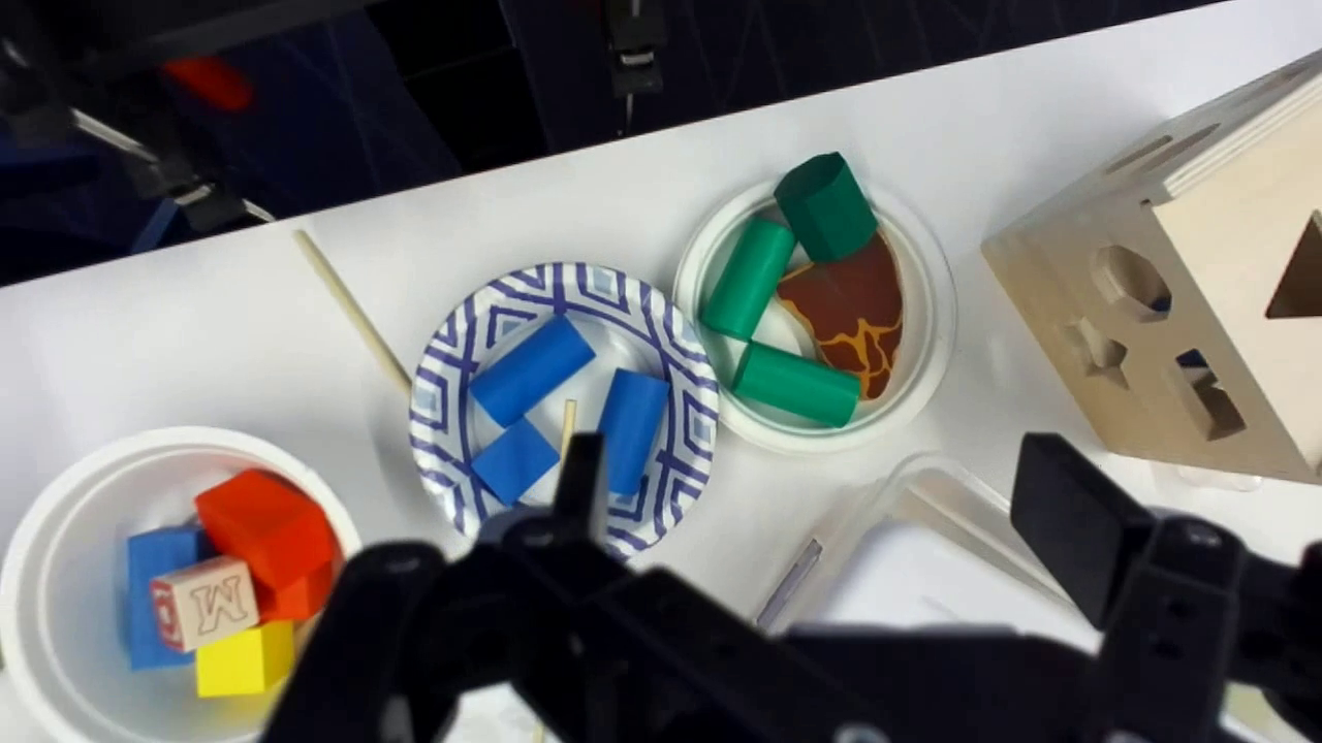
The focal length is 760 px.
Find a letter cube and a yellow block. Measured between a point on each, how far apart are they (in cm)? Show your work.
Letter cube: at (212, 604), depth ≈ 32.1 cm
Yellow block: at (245, 661), depth ≈ 33.6 cm
Difference across the image ≈ 3.1 cm
Depth difference = 33.6 - 32.1 = 1.5 cm
Straight-line distance = √(difference across the image² + depth difference²) = √(3.1² + 1.5²) = 3.4 cm
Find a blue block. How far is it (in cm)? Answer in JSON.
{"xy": [143, 623], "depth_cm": 33.8}
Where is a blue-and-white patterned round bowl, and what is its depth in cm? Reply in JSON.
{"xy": [563, 279], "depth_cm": 37.4}
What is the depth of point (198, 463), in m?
0.35
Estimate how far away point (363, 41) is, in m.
1.18
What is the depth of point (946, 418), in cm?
43.2
